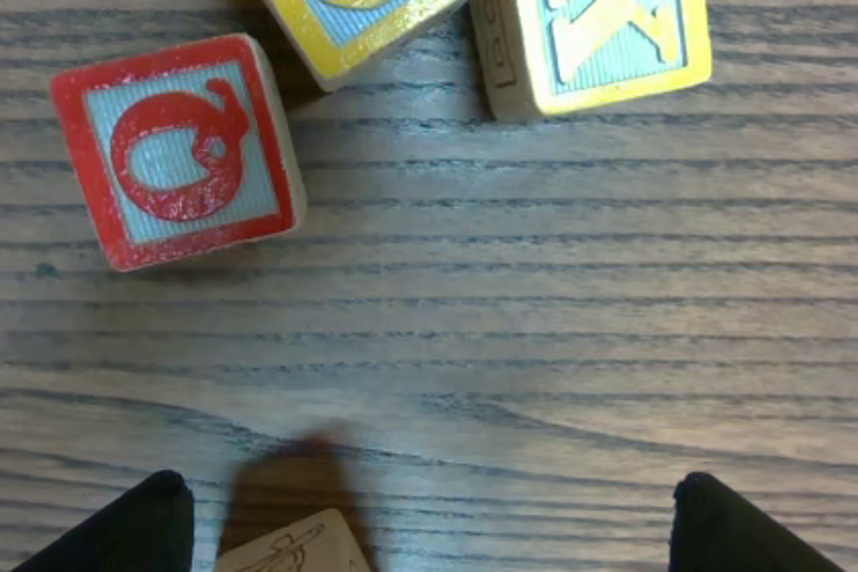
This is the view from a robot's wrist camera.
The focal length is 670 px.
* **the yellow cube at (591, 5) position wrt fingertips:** 2.6 cm to the right, 6.5 cm up, 3.6 cm forward
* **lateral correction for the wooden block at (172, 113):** 3.5 cm to the left
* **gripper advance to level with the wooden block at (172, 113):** 2.5 cm
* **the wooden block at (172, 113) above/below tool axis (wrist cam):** 5.1 cm up
